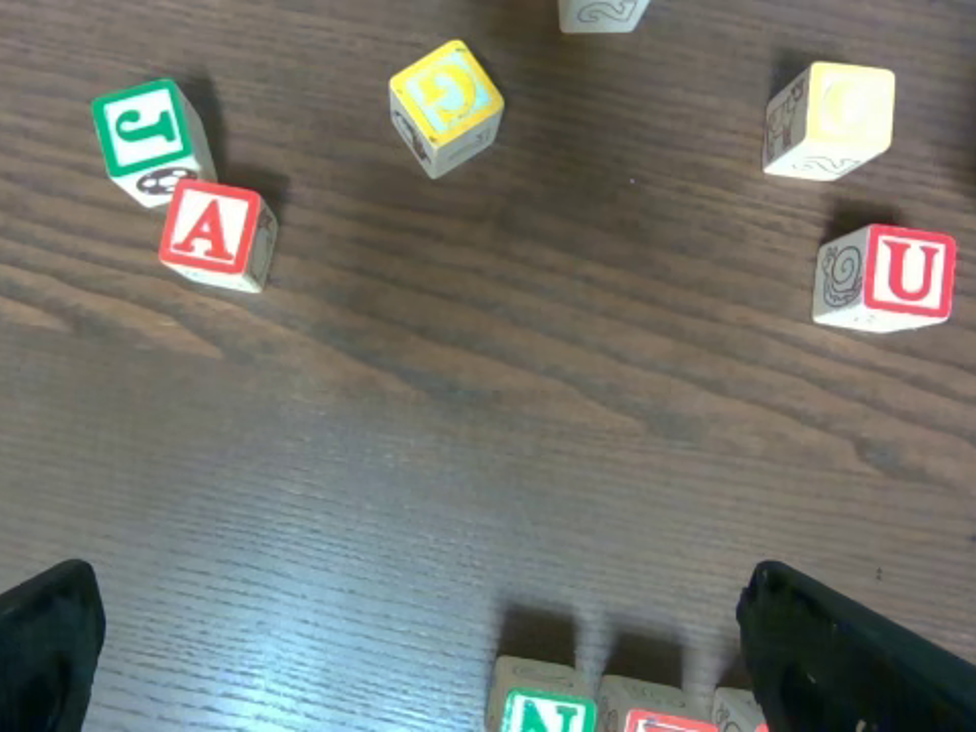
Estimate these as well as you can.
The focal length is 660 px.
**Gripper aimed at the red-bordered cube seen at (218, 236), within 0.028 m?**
No

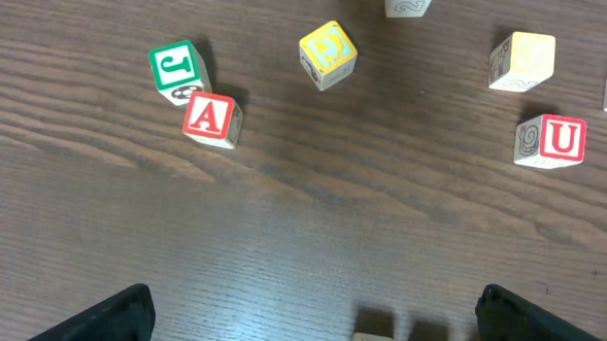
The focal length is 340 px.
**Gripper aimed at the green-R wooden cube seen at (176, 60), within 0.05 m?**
No

